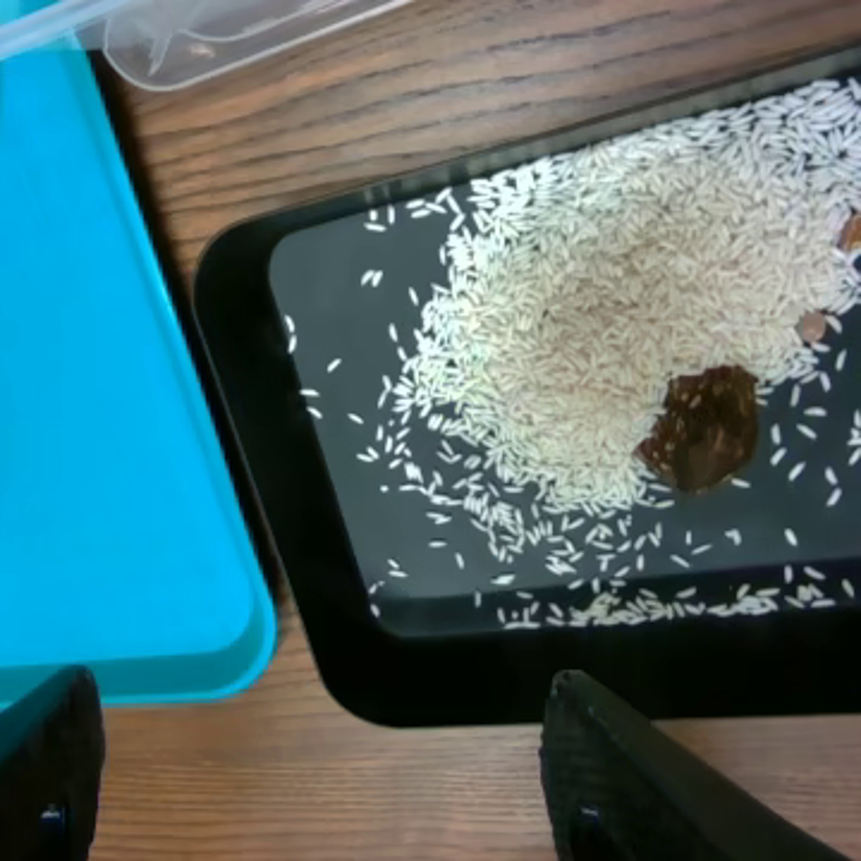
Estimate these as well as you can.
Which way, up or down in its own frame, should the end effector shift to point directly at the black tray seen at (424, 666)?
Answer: down
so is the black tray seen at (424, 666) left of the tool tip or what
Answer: nope
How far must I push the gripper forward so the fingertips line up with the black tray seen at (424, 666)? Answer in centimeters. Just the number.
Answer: 16.5
